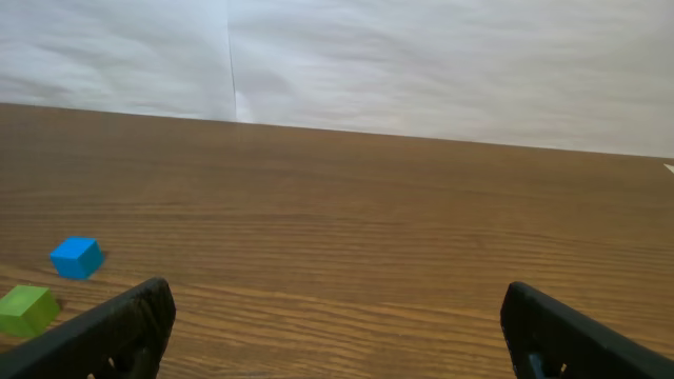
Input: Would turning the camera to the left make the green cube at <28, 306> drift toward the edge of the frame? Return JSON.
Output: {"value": "no"}
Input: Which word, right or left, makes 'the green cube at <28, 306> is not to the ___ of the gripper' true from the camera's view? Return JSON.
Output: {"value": "right"}
